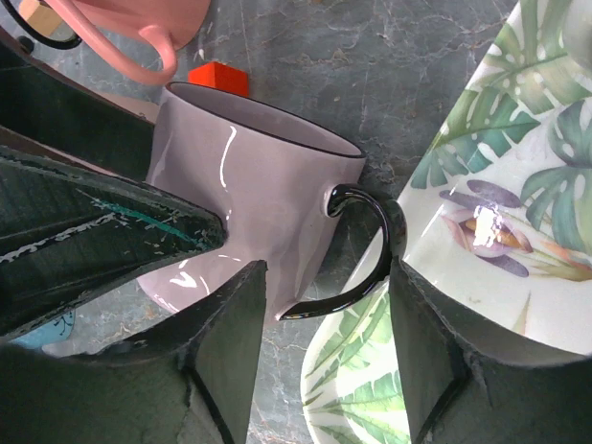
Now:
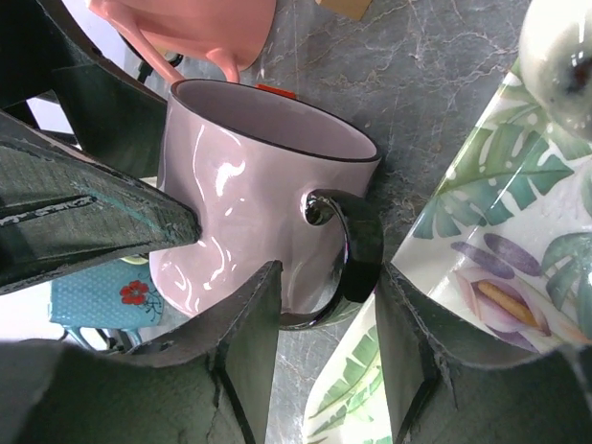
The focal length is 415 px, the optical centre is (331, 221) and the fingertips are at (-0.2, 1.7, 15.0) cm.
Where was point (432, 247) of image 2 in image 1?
[425, 197]
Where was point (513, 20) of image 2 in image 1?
[475, 6]
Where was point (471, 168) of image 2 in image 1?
[460, 124]
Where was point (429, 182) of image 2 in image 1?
[407, 145]
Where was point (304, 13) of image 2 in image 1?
out of view
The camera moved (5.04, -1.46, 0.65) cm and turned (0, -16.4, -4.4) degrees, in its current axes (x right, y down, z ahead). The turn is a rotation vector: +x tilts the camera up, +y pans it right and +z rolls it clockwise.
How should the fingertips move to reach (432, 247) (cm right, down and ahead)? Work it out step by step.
Same point in image 1: (425, 197)
Lens distortion: small
Corrected for the turn = (425, 197) rotated by (0, 16.4, 4.4) degrees = (564, 207)
Shift in x = 564 − 432 = 132 px
Pixels from centre = 564 − 331 = 233 px
Depth = (focal length × move right − pixels from centre × move ahead) / shift = (415 × 5.04 − 233 × 0.65) / 132 = (2091.6 − 151.45) / 132 = 1940.15 / 132 = 14.7 cm
Right of the camera = (x − centre x) × depth / focal length = (432 − 331) × 14.7 / 415 = 3.6 cm
Down from the camera = (y − centre y) × depth / focal length = (247 − 221) × 14.7 / 415 = 0.9 cm
Offset = (right, down, depth) − fingertips = (3.6, 0.9, 14.7) − (-0.2, 1.7, 15.0) = (3.8, -0.8, -0.3) cm
Would the fingertips close on that exact spot? maybe
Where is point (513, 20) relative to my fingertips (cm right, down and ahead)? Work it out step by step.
Same point in image 1: (475, 6)
Lens distortion: small
Corrected for the turn = (475, 6) rotated by (0, 16.4, 4.4) degrees = (648, -11)
Shift in x = 648 − 513 = 135 px
Pixels from centre = 648 − 331 = 317 px
Depth = (focal length × move right − pixels from centre × move ahead) / shift = (415 × 5.04 − 317 × 0.65) / 135 = (2091.6 − 206.05) / 135 = 1885.55 / 135 = 14.0 cm
Right of the camera = (x − centre x) × depth / focal length = (513 − 331) × 14.0 / 415 = 6.1 cm
Down from the camera = (y − centre y) × depth / focal length = (20 − 221) × 14.0 / 415 = -6.8 cm
Offset = (right, down, depth) − fingertips = (6.1, -6.8, 14.0) − (-0.2, 1.7, 15.0) = (6.3, -8.5, -1.0) cm
Would the fingertips close on that exact spot? no
